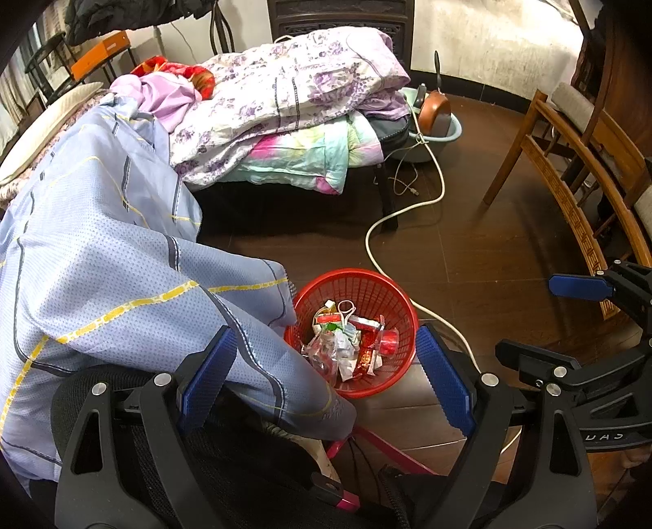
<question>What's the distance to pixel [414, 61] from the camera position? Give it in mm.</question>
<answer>996 mm</answer>
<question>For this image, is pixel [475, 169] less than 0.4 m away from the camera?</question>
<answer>no</answer>
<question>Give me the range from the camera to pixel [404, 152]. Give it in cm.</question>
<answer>71.1 cm</answer>
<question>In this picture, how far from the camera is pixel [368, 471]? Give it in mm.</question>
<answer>399 mm</answer>
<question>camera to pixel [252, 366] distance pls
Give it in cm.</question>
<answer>15.5 cm</answer>
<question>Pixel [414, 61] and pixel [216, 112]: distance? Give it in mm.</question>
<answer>1233 mm</answer>
